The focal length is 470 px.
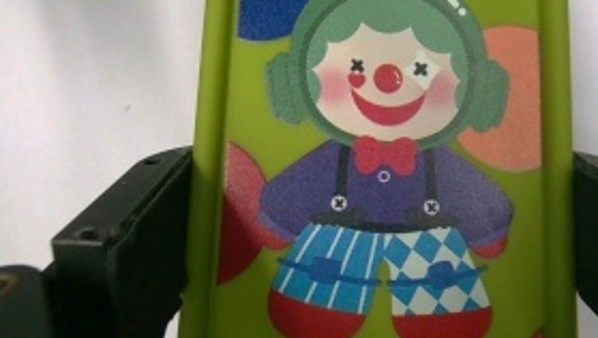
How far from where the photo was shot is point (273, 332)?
0.262ft

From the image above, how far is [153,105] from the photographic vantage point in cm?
14.8

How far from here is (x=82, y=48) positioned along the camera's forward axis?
0.154 m

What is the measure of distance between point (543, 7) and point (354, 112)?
0.131ft

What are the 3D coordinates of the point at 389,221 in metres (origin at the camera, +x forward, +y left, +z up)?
(0.080, -0.016, -0.009)

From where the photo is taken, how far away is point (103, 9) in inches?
6.13

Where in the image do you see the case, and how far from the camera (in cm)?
[391, 148], 8.1 cm

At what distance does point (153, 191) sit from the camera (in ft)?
0.239

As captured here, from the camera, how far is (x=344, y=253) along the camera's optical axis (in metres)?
0.080

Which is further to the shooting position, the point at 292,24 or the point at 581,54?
the point at 581,54

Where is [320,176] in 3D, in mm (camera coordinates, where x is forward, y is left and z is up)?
(81, -4, -1)

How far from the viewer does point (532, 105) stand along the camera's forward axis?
0.080m

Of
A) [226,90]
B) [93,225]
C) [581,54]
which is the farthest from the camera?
[581,54]

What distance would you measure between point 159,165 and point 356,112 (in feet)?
0.115

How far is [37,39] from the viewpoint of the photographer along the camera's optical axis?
0.509 feet

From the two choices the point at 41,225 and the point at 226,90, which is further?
the point at 41,225

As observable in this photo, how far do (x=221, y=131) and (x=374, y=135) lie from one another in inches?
1.06
